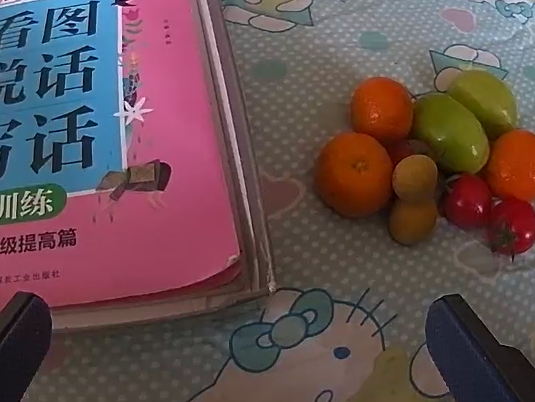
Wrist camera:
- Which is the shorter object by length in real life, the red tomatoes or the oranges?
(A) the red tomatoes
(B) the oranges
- (A) the red tomatoes
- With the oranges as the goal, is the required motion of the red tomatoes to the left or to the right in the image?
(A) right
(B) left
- (B) left
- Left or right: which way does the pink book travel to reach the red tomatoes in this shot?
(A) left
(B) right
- (B) right
